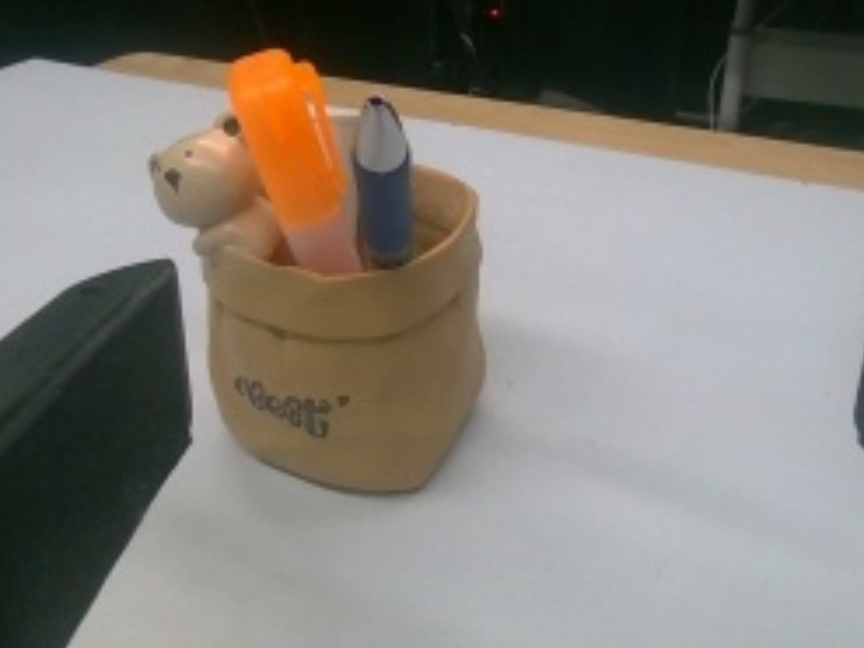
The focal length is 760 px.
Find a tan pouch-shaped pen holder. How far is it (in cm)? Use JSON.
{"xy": [348, 355], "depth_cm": 19.4}
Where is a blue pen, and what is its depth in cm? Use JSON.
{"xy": [383, 152], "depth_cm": 13.9}
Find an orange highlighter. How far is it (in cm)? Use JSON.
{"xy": [274, 85], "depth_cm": 17.2}
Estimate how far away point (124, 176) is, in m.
0.427
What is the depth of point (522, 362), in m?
0.271
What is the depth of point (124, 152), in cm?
45.7
